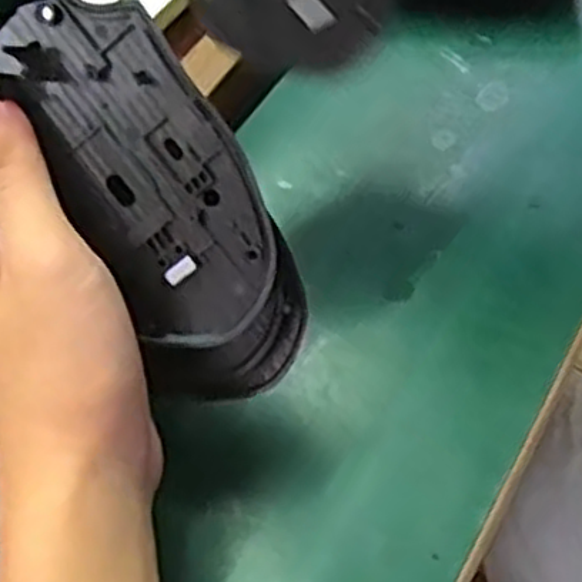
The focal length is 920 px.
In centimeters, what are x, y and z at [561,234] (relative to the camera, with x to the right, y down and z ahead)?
(11.4, -2.4, 38.7)

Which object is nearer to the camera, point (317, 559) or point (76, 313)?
point (76, 313)

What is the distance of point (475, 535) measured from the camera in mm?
315

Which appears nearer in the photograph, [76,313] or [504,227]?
[76,313]

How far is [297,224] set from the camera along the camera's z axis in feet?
1.299

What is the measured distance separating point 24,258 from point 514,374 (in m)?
0.191

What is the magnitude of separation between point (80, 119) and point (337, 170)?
0.525 feet

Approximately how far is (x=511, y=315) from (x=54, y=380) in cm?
19.2

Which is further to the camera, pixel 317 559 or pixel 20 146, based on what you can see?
pixel 317 559

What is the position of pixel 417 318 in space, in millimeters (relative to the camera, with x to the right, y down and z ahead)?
(51, 11, 370)

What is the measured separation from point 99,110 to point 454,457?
0.173m

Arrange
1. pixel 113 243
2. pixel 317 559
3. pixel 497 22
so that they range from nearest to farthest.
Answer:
pixel 113 243 → pixel 317 559 → pixel 497 22

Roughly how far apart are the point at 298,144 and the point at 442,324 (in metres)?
0.110

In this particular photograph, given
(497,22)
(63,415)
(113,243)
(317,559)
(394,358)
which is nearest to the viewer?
(63,415)

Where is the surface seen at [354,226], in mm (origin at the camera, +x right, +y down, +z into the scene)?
(27, -28, 394)

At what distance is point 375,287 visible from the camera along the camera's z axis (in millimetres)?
379

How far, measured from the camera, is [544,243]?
385 millimetres

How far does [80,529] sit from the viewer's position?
0.814 feet

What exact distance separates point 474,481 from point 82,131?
0.590 ft

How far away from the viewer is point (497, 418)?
0.342 m

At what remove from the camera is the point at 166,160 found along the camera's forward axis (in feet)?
0.903

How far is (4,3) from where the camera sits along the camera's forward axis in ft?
0.873

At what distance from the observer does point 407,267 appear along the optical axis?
382 millimetres
